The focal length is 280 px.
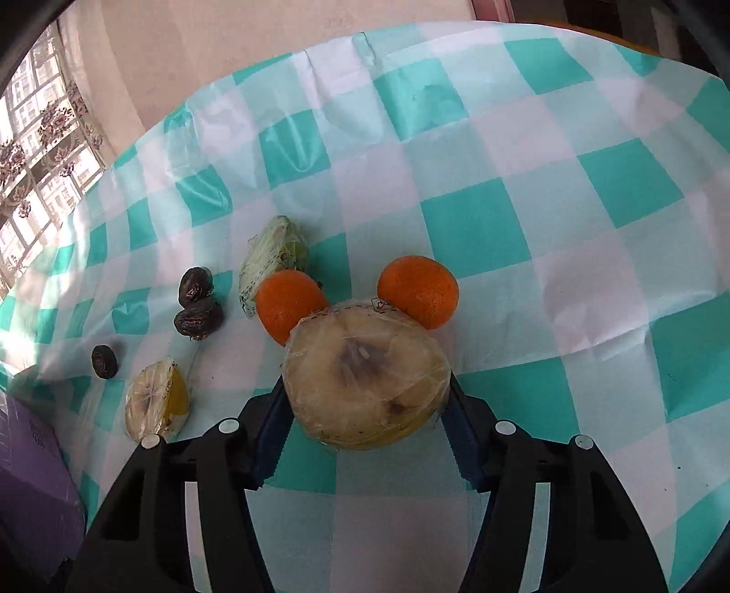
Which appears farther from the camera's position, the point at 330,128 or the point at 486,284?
the point at 330,128

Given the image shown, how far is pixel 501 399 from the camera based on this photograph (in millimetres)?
112

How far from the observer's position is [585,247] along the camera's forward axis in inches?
4.59

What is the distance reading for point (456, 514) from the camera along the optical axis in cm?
8.5

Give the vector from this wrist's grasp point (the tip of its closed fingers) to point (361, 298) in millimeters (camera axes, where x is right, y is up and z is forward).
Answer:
(-5, 39, 45)

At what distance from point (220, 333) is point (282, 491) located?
12.7 cm

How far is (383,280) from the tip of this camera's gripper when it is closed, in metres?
0.047

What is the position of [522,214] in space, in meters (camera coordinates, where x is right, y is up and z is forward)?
(0.091, 0.052, 0.141)

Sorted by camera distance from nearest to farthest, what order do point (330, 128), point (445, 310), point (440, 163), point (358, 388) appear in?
point (358, 388)
point (445, 310)
point (440, 163)
point (330, 128)

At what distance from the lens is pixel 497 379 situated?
0.389 feet

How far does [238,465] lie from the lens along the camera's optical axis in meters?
0.061

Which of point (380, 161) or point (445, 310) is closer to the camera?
point (445, 310)

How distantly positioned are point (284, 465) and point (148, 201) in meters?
0.303

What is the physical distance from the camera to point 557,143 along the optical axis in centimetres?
12.7

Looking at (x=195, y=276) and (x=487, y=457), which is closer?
(x=487, y=457)

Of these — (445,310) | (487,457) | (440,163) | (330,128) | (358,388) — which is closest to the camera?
(487,457)

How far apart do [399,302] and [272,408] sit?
0.070 meters

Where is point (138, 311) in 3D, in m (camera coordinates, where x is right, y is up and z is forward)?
(-0.243, -0.010, 0.225)

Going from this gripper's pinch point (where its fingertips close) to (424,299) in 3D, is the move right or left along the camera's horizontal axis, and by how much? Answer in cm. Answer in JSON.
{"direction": "right", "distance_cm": 2.4}

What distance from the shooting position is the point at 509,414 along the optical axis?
0.349 ft

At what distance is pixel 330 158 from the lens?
7.76 inches

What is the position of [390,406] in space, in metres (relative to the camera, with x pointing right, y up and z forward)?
(0.008, -0.034, 0.088)

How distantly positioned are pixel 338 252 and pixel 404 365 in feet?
0.381

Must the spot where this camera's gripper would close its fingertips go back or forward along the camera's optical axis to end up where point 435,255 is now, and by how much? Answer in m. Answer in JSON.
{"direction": "forward", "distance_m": 0.033}

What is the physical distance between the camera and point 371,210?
0.615ft

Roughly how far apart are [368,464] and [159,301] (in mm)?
257

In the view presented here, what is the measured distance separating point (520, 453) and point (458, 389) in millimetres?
37
